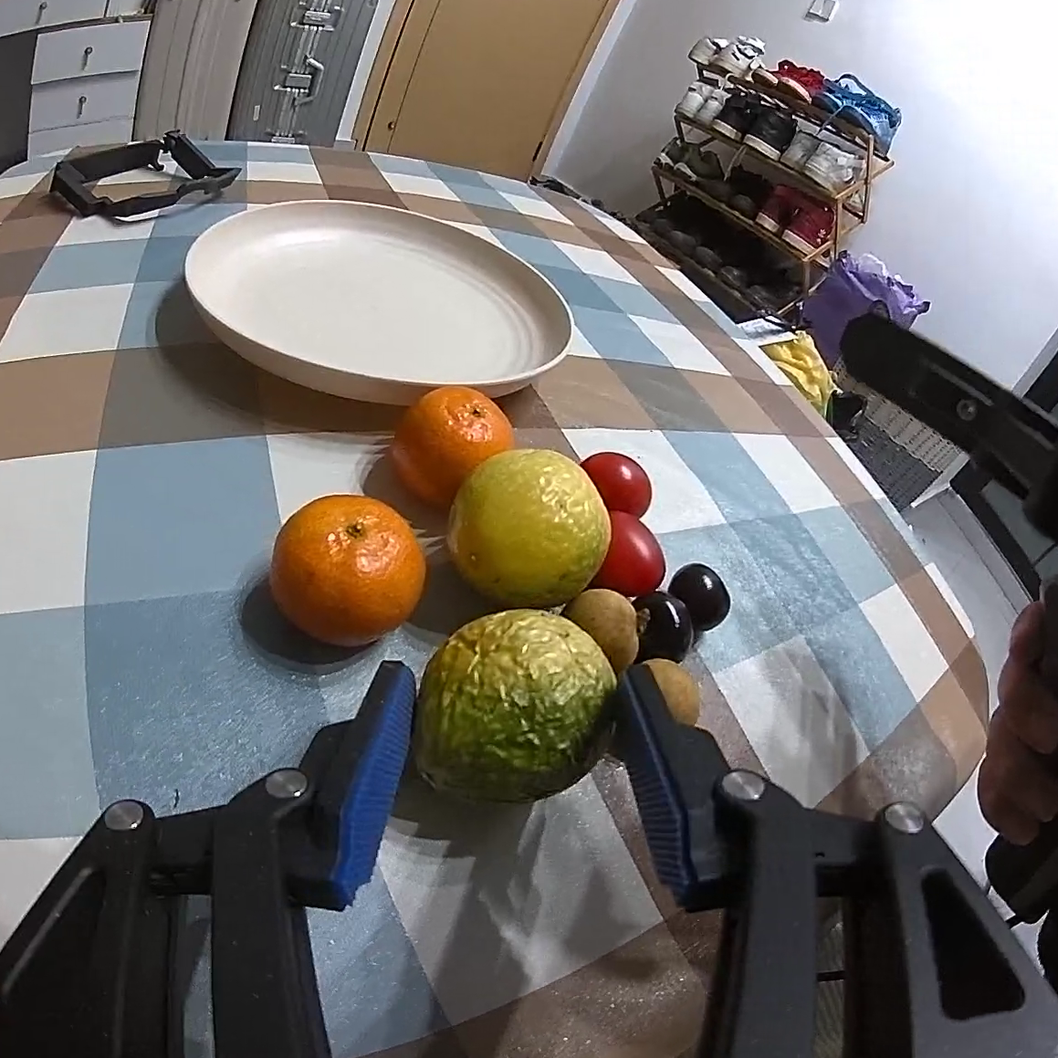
- For my lab report, what is the width of the green fruit seen at (517, 690)? (in centimeters) No need to be exact. Return JSON.
- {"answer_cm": 4}
- Which lies at a shorter distance from the camera: the red tomato seen at (623, 484) or the shoe rack seen at (851, 204)? Return JSON.
- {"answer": "red tomato"}
- Order the green fruit seen at (517, 690) and the cream plate seen at (349, 298) by distance to the camera: which is closest? Return JSON.
- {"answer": "green fruit"}
